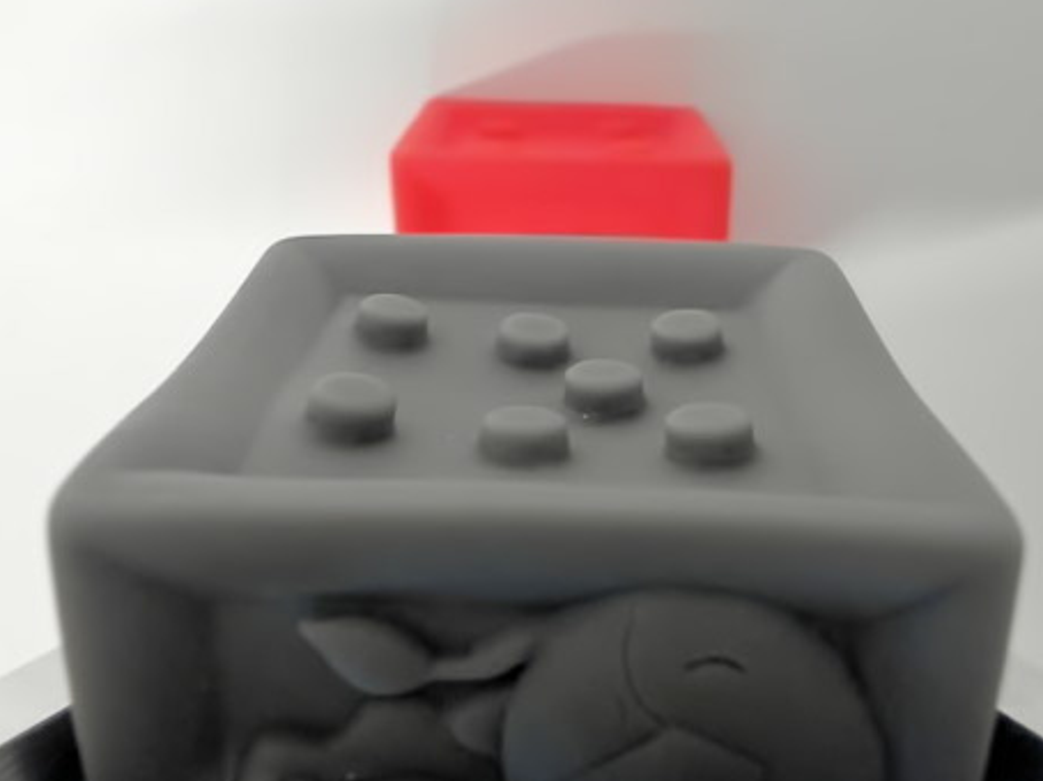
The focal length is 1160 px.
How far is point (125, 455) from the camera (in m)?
0.073
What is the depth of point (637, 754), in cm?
7.2
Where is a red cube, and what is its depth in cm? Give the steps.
Location: (483, 166)
Endpoints: (393, 163), (728, 172)
Apparent span = sqrt((728 - 393)^2 + (172 - 163)^2) = 335 px
Actual span: about 5.2 cm
Distance = focal length * actual span / apparent span = 1160 * 5.2 / 335 = 18.0 cm
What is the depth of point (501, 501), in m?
0.071
